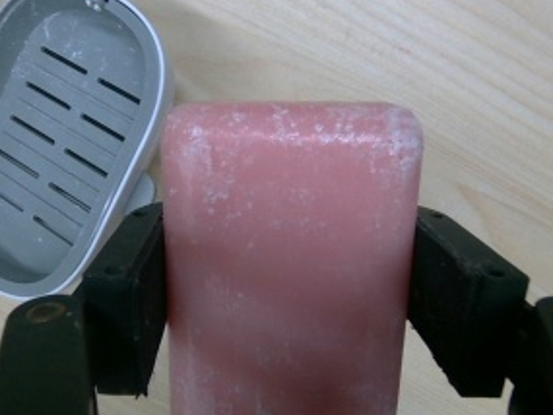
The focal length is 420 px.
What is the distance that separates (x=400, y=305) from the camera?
0.089 m

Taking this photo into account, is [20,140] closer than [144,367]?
No

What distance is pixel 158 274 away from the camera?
8.3 centimetres

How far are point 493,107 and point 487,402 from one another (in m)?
0.161

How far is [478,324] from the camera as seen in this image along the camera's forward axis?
0.074 meters

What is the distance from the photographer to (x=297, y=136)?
0.077 m

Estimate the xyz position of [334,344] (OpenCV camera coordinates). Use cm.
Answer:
(1.1, 2.7, 8.6)

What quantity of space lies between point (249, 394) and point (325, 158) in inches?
2.00

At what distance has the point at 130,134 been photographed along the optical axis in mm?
153

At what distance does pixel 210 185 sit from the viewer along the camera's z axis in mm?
79

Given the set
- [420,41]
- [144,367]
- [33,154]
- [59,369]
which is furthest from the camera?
[420,41]

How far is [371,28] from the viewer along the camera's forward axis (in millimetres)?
208

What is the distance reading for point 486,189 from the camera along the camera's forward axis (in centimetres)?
22.4

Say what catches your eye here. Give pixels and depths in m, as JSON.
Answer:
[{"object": "soap box", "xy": [30, 140], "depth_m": 0.176}]

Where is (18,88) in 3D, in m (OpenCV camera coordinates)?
(-0.112, -0.052, 0.175)

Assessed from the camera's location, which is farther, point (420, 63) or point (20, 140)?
point (420, 63)

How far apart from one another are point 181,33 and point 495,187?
17.6cm

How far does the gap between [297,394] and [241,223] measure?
0.037 metres
